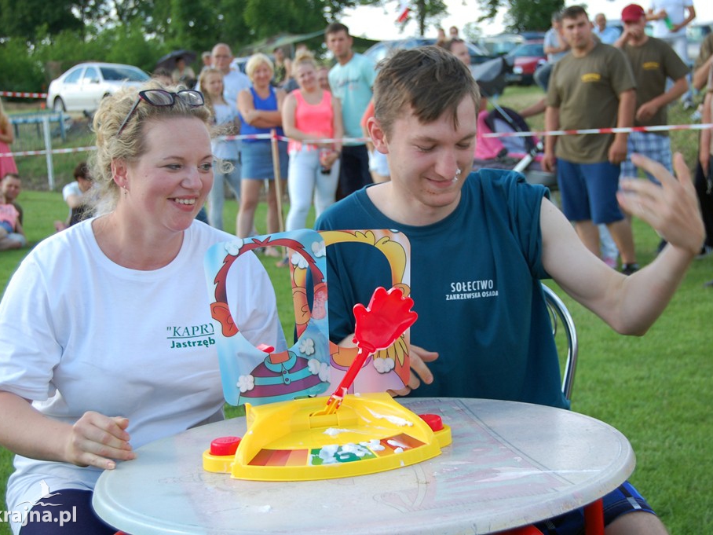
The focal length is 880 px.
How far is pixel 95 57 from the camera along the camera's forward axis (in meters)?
38.2

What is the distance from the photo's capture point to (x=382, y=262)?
2314mm

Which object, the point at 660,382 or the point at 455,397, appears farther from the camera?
the point at 660,382

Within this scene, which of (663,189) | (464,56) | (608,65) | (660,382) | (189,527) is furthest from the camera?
(464,56)

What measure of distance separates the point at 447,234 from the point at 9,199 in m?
9.49

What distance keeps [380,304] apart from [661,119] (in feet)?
22.4

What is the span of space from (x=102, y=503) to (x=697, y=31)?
24926mm

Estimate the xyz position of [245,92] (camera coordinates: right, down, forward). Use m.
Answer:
(-1.15, -1.82, 9.12)

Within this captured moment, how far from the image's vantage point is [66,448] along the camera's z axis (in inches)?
74.5

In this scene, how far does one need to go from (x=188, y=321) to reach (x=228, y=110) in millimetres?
7468

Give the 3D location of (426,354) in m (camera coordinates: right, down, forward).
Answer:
(0.17, 0.21, 2.09)

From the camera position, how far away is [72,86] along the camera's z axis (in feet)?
81.7

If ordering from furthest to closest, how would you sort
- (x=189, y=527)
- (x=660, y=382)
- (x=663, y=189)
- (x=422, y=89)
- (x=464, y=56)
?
(x=464, y=56), (x=660, y=382), (x=422, y=89), (x=663, y=189), (x=189, y=527)

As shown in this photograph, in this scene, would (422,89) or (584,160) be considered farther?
(584,160)

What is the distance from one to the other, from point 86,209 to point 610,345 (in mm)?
3644

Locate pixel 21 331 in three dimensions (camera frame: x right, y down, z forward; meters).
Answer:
(-0.79, 0.15, 2.09)

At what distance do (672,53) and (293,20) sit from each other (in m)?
36.6

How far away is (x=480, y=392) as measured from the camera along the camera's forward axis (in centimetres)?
232

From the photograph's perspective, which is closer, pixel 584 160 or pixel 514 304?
pixel 514 304

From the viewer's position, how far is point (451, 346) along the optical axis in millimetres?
2274

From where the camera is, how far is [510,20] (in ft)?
145

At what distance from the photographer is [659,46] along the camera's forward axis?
7900 mm

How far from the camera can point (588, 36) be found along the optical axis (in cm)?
728
